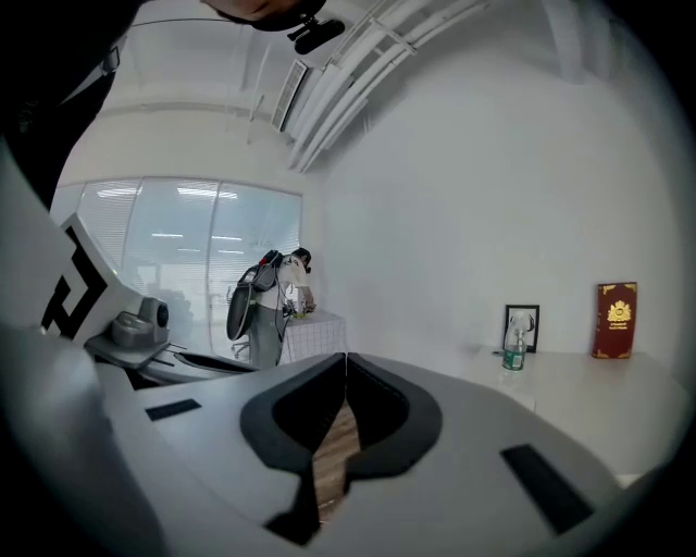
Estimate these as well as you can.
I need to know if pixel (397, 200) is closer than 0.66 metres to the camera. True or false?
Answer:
False
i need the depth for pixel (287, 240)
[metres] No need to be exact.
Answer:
The camera is 2.08 metres from pixel (287, 240).
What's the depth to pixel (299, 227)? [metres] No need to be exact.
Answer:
Estimated at 2.14 metres.
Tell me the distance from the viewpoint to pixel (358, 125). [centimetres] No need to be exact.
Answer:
151 centimetres, roughly.
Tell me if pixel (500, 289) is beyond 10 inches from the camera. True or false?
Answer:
True
